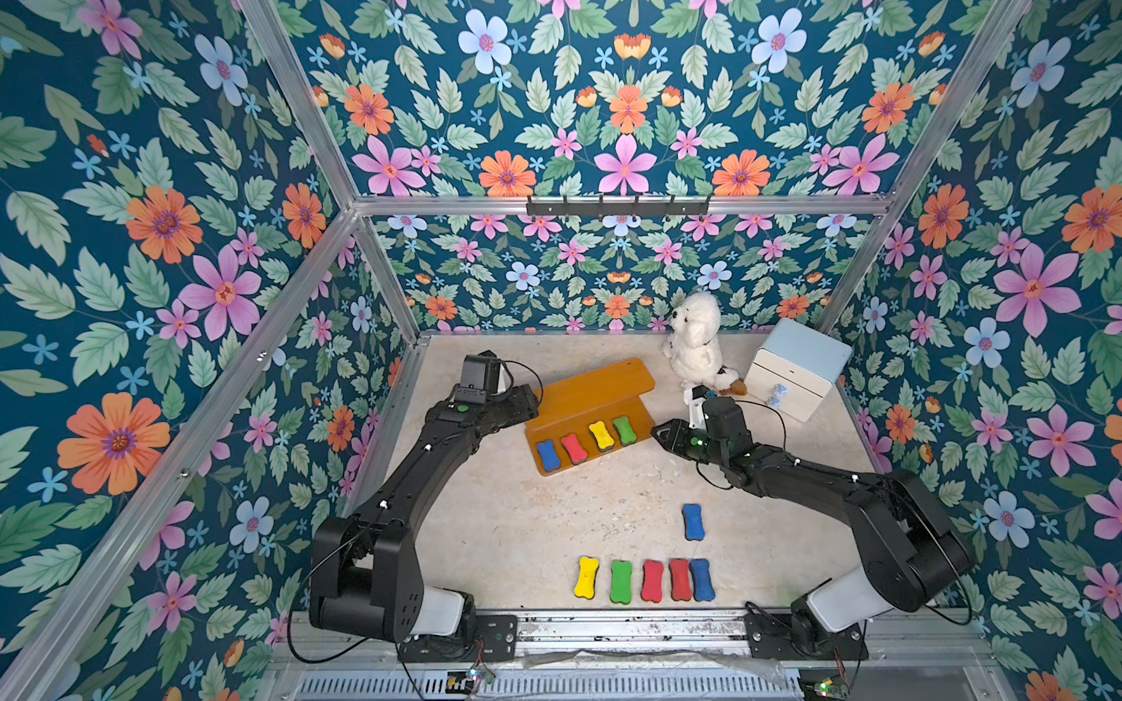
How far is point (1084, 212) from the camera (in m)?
0.60
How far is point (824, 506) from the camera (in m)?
0.55
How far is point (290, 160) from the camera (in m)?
0.79
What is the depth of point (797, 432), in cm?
103.1
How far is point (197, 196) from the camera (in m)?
0.61
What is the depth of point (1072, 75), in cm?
61.8
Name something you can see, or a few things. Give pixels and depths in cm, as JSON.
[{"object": "blue eraser upper shelf", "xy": [703, 589], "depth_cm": 78.8}, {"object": "large cream plush dog", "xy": [694, 344], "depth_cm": 99.0}]
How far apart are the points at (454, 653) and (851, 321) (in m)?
1.17
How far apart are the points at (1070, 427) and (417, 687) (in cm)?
108.5
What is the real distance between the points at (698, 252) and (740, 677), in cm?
88.9
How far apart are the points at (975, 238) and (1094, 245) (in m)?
0.20
